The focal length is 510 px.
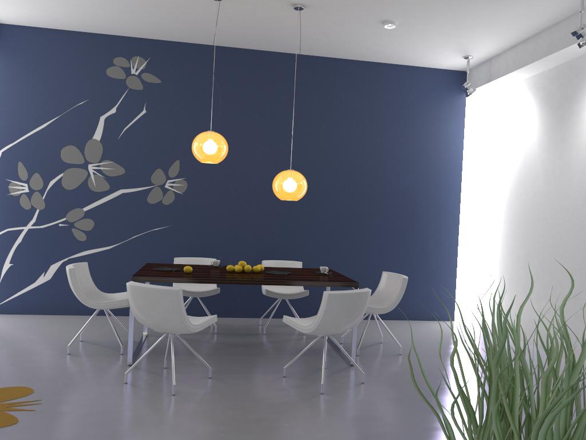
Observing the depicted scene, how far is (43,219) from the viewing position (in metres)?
6.21

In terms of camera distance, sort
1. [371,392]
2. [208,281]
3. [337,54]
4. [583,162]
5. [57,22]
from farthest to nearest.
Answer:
[337,54] > [57,22] > [583,162] > [208,281] > [371,392]

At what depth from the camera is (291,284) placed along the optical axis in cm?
462

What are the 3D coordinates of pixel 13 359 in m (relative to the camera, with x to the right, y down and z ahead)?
(-2.44, 1.22, 4.43)

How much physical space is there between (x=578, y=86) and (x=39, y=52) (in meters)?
6.17

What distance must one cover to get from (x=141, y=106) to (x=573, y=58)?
500 cm

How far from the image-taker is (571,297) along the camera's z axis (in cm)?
530

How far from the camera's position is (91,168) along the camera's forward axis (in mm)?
6295

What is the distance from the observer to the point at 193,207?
21.4 ft

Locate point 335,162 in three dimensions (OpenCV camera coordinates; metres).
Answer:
(0.56, -0.77, 6.80)

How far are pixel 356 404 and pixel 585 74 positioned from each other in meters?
4.12

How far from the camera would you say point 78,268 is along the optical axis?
496 centimetres

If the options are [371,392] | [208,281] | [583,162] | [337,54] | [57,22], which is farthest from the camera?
[337,54]

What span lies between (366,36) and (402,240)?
2.72 m

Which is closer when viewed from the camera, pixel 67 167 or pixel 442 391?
pixel 442 391

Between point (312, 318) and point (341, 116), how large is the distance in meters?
3.27

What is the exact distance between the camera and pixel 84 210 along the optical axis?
6289 mm

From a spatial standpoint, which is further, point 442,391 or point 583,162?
point 583,162

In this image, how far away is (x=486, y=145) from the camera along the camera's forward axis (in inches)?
278

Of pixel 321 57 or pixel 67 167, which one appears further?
pixel 321 57

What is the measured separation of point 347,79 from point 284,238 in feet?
7.50

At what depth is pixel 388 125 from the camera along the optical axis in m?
6.92

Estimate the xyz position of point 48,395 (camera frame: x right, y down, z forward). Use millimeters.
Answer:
(-1761, 1261, 3661)
